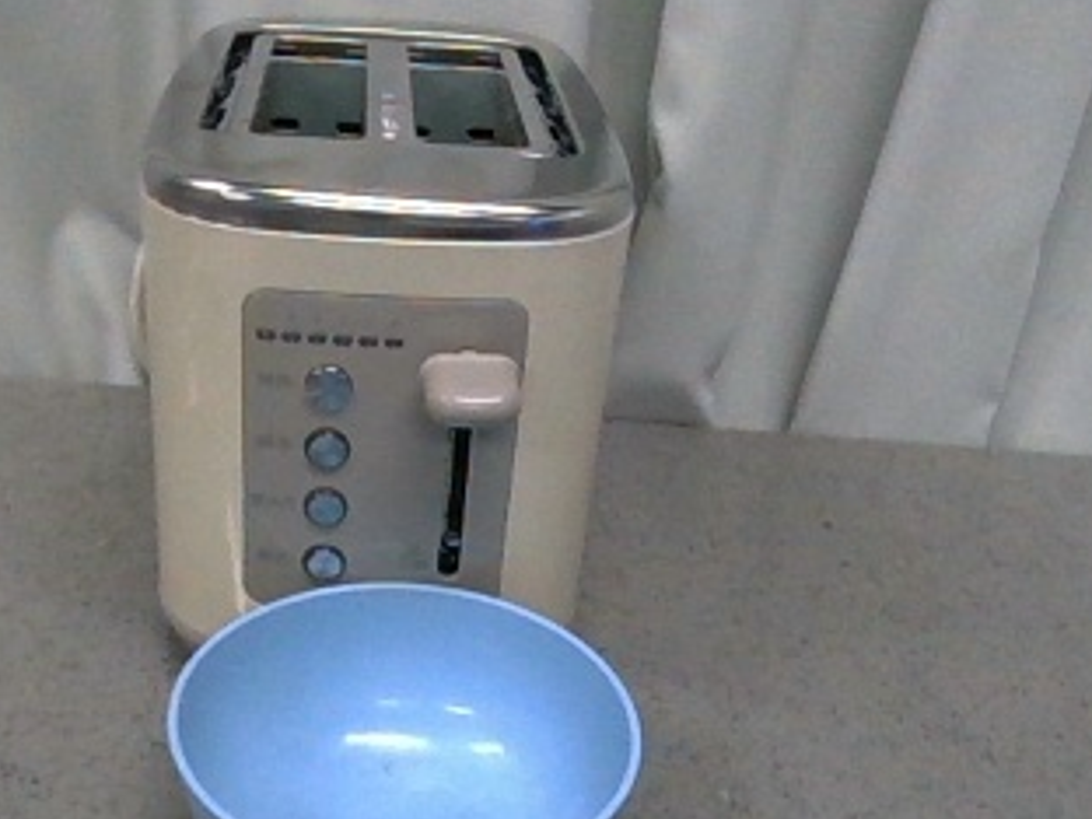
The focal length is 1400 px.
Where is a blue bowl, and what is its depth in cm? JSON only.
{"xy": [404, 757], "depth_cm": 46.3}
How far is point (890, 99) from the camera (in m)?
0.623
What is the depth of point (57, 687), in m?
0.504
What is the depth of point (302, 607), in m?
0.446
